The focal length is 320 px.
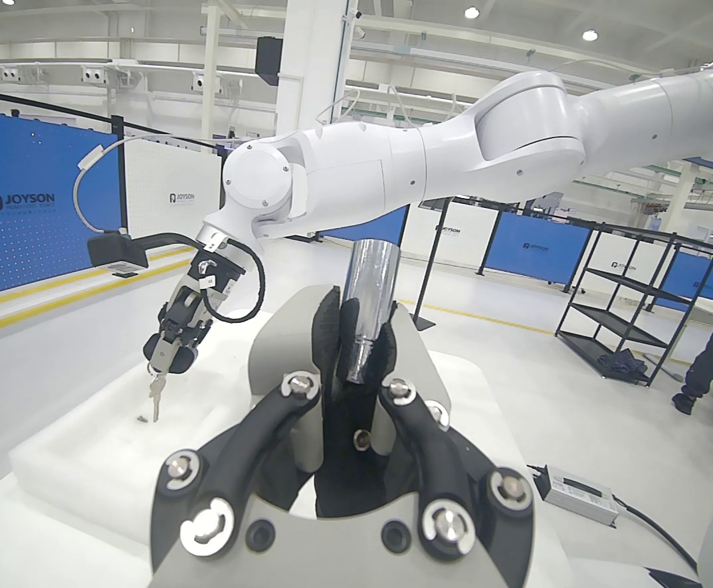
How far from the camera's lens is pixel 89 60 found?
463.9 cm

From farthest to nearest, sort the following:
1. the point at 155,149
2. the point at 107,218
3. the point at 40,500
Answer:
the point at 155,149
the point at 107,218
the point at 40,500

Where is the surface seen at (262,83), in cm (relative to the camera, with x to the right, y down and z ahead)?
(-155.1, -347.8, 522.4)

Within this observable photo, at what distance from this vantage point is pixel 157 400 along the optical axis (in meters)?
0.358

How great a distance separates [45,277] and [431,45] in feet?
19.717

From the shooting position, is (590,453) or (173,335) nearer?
(173,335)

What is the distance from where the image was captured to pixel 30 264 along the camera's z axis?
1.721 meters

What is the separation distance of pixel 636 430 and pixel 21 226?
146.29 inches

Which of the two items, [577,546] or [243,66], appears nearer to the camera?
[577,546]

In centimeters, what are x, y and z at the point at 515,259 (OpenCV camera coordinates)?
(253.0, -54.7, 525.5)

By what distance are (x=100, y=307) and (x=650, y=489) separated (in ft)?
10.238

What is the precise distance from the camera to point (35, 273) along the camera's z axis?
176.0cm

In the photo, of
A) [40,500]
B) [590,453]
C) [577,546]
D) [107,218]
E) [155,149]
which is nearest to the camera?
[40,500]

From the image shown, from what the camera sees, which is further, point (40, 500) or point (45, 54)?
point (45, 54)

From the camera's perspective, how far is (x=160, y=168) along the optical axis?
2623mm

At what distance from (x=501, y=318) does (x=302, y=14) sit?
4.679 m

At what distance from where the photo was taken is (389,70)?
565.0 centimetres

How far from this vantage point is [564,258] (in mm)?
5162

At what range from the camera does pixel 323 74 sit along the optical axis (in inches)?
176.76

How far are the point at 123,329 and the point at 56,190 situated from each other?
3.264ft

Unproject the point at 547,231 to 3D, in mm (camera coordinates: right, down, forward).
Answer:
(2949, -961, 5098)

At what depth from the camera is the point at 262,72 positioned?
465.5cm

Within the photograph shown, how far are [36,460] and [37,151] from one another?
227.0 cm
